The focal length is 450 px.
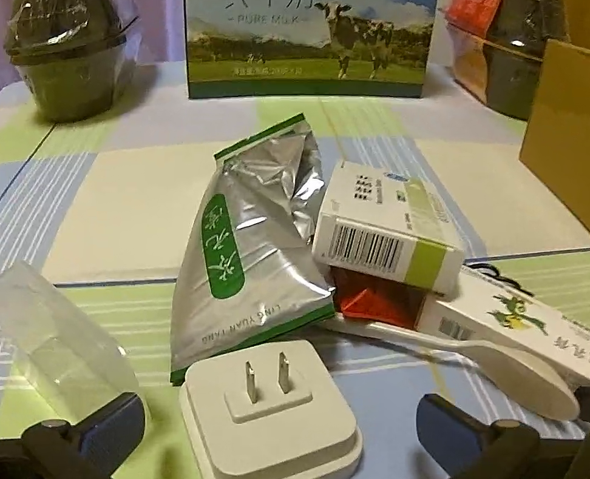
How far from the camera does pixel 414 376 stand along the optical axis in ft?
0.688

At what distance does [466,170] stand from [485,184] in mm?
24

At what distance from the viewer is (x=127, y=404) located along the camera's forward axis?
0.389 feet

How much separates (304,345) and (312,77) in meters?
0.378

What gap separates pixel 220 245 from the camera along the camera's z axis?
226mm

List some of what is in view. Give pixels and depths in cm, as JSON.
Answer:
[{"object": "counter", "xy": [96, 187], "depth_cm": 33.4}]

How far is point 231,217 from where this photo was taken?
232 mm

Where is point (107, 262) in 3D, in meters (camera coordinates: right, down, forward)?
(-0.116, 0.012, 0.265)

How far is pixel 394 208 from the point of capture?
0.239m

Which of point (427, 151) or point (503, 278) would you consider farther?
point (427, 151)

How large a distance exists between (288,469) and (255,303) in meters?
0.078

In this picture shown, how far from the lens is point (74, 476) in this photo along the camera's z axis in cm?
6.8

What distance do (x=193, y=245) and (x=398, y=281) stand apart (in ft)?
0.361

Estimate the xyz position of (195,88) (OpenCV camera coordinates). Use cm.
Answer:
(-10.7, -16.7, 47.3)

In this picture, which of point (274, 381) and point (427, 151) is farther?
point (427, 151)

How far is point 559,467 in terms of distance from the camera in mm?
73

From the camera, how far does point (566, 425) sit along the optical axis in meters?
0.184

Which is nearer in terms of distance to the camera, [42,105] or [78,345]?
[78,345]
